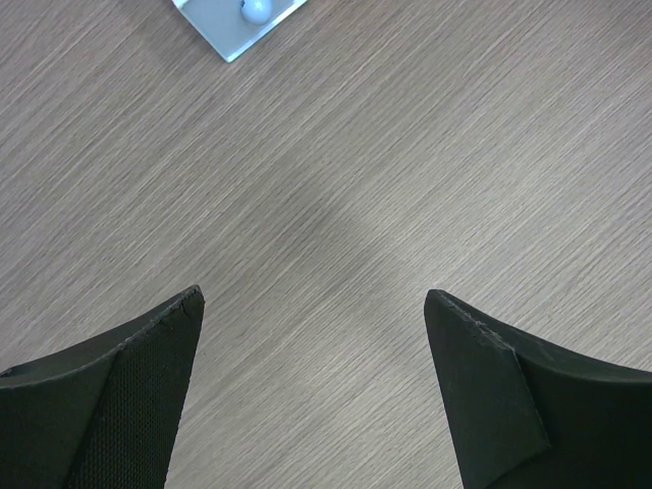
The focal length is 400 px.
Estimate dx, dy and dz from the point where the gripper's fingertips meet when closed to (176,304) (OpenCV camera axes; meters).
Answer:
(-0.044, 0.000, -0.024)

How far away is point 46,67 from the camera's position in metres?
0.291

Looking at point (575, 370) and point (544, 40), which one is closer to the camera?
point (575, 370)

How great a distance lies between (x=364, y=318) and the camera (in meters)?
0.280

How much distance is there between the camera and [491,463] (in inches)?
3.75

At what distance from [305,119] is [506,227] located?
158 mm

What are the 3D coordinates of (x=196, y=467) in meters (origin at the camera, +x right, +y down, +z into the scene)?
(-0.096, 0.161, 0.289)

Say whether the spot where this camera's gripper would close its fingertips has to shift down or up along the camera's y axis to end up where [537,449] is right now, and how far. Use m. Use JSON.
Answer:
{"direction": "down", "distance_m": 0.020}

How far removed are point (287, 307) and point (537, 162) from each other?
0.198m

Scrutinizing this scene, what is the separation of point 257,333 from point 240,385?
4.0 cm

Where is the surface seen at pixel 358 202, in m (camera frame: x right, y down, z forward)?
(0.022, -0.031, 0.278)

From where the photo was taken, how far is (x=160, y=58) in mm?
285

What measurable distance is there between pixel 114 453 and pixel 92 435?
1.1 cm

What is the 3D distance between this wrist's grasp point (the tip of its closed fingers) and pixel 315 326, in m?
0.138

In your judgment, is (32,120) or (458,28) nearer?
(458,28)

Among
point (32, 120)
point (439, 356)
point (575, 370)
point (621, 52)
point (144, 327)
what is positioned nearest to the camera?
point (575, 370)

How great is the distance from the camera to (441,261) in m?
0.275

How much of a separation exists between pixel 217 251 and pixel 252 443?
141 millimetres

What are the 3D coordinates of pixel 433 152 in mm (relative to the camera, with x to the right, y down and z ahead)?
(73, -65, 274)

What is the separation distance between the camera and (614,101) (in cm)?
26.5

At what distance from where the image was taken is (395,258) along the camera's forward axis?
10.91 inches

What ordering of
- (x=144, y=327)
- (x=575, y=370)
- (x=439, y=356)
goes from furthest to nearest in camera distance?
(x=439, y=356) > (x=144, y=327) > (x=575, y=370)

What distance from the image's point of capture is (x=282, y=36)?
0.279m

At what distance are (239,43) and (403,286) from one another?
0.201m

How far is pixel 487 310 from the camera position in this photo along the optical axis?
0.274 m

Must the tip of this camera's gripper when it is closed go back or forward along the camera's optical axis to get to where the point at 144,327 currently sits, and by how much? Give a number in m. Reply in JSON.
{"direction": "back", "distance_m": 0.046}

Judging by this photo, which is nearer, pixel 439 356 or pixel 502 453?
pixel 502 453
